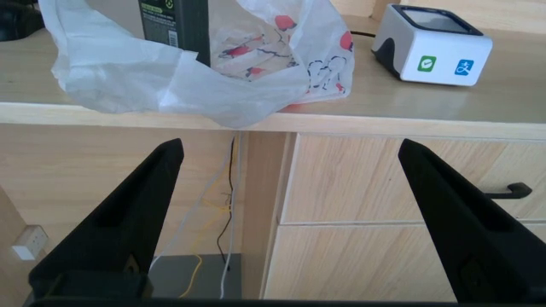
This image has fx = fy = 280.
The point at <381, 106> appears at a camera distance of 26.8 cm.
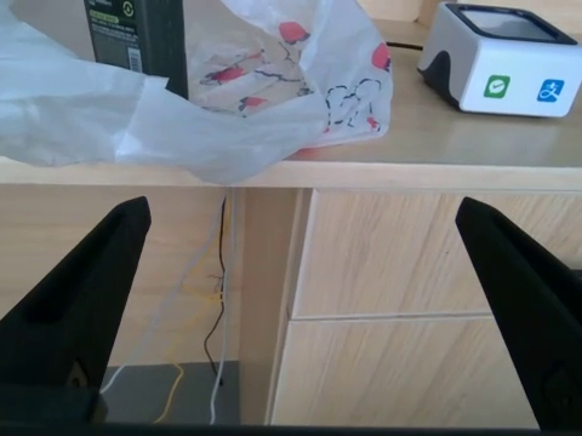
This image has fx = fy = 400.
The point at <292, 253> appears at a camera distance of 30.5 cm.
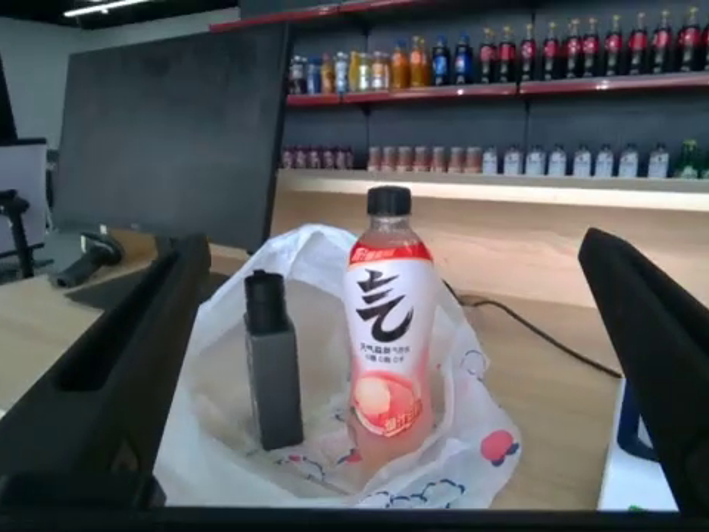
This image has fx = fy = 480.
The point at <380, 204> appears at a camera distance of 31.8 cm.
